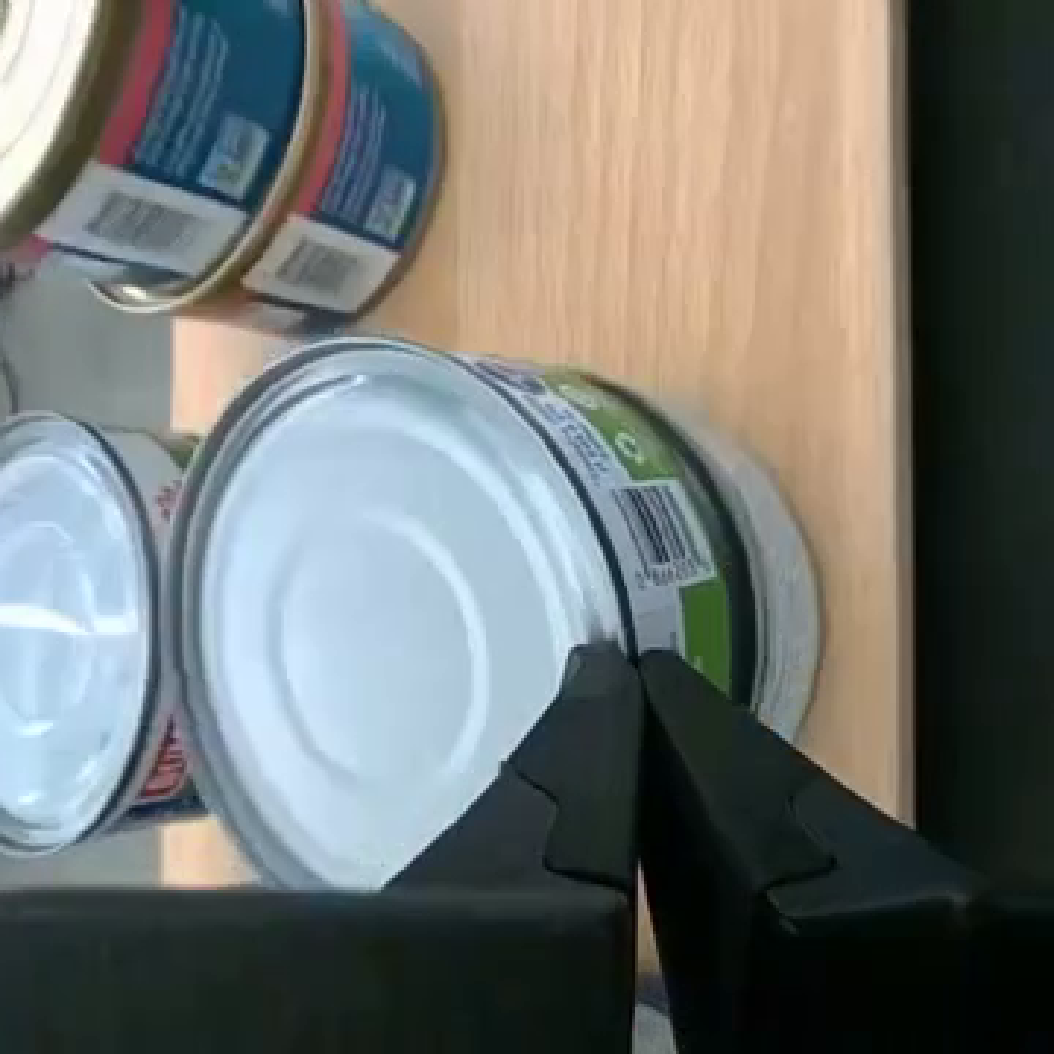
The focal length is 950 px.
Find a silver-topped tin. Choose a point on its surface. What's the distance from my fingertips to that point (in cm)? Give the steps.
Where the fingertips would meet: at (639, 702), depth ≈ 11.0 cm
Silver-topped tin: at (48, 633), depth ≈ 17.7 cm
Forward = object depth - fingertip depth = 17.7 - 11.0 = 6.7 cm
Right of the fingertips ≈ -10.4 cm
Down from the fingertips ≈ -0.1 cm
Distance = sqrt(forward^2 + right^2 + down^2) = sqrt(6.7^2 + (-10.4)^2 + (-0.1)^2) = 12.4 cm
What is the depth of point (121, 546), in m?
0.168
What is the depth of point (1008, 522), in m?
0.187
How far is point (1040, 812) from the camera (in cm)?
18.3
